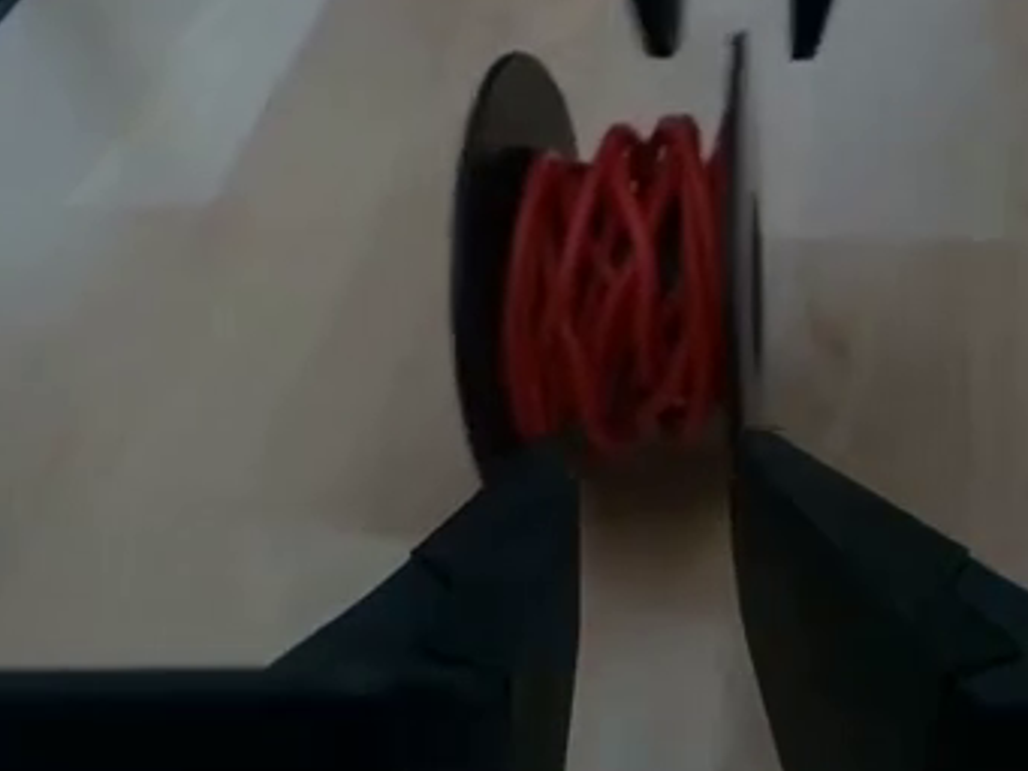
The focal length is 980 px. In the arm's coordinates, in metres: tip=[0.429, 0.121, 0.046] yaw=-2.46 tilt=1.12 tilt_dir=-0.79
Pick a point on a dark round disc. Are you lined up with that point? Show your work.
Dark round disc: pixel (523, 118)
Going straight down, the gripper lands at: (697, 639)
Offset right in the picture ≈ -0.015 m
Offset up in the picture ≈ 0.055 m
Picture right, in the arm's axes = (cos(yaw), sin(yaw)) = (cos(-2.46), sin(-2.46)) = (-0.777, -0.630)
Picture up, in the arm's axes = (-sin(yaw), cos(yaw)) = (0.630, -0.777)
Move = offset right × picture right + offset up × picture up = -0.015 × (-0.777, -0.630) + 0.055 × (0.630, -0.777) = (0.046, -0.033) m
Target = tip + move = (0.429, 0.121) + (0.046, -0.033) = (0.475, 0.088) m
Length of the move = √(0.046² + (-0.033)²) = 0.057 m
Lined up (within 0.02 m)? 0.057 ≥ 0.02, so no
